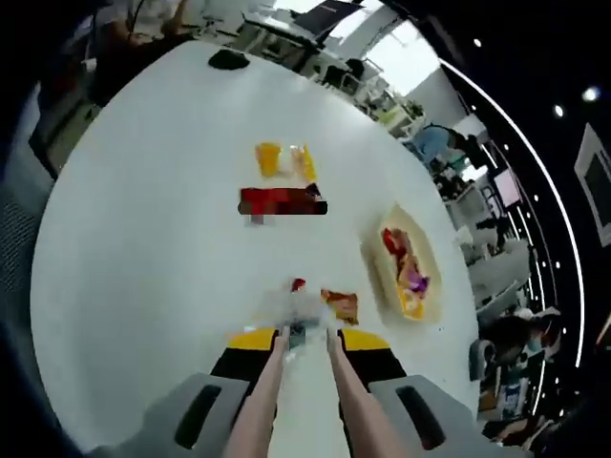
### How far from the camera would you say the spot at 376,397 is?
About 4.8 centimeters.

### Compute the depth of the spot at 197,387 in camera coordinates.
About 4.6 centimeters.

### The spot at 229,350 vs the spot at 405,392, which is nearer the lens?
The spot at 405,392.

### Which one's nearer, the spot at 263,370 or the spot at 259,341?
The spot at 263,370.

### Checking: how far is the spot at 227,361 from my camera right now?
About 6.7 centimeters.

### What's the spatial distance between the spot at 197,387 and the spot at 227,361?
About 2.1 centimeters.

